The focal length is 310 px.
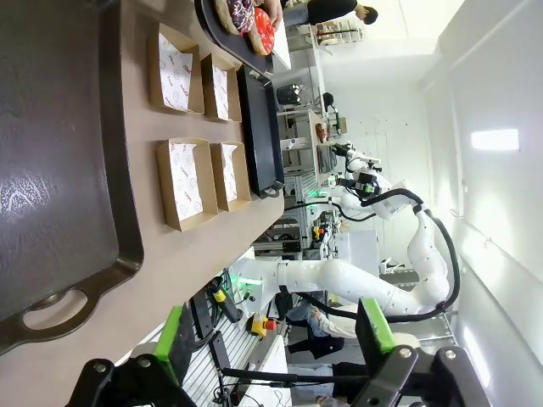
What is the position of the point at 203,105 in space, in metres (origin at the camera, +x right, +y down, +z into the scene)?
(-0.133, -0.201, 0.573)

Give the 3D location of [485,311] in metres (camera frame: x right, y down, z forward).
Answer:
(2.455, 1.188, 2.759)

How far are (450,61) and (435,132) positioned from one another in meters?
1.14

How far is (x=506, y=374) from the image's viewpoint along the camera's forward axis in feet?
6.92

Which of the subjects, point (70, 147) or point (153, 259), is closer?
point (70, 147)

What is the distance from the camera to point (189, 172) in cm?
54.1

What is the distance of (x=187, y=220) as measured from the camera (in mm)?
515

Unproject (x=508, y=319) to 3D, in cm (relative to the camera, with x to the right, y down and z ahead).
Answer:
(239.3, 112.3, 227.5)

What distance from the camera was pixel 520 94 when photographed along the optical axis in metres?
1.96

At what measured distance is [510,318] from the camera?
224.3cm

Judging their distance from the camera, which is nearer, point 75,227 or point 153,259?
point 75,227

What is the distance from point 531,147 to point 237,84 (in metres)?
2.63

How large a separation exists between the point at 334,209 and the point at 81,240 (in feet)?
9.74

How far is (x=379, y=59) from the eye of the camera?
3839mm

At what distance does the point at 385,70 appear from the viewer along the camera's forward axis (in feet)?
13.05

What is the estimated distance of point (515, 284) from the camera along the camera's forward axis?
2.22m

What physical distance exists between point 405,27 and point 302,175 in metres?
2.88

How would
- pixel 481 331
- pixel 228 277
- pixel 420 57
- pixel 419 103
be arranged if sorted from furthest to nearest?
pixel 419 103
pixel 420 57
pixel 481 331
pixel 228 277

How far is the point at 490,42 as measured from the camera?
2.23 m

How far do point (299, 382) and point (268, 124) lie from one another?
0.81 m

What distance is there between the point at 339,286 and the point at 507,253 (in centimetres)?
260.0

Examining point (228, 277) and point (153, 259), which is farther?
point (228, 277)

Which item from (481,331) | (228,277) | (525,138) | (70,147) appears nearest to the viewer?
(70,147)
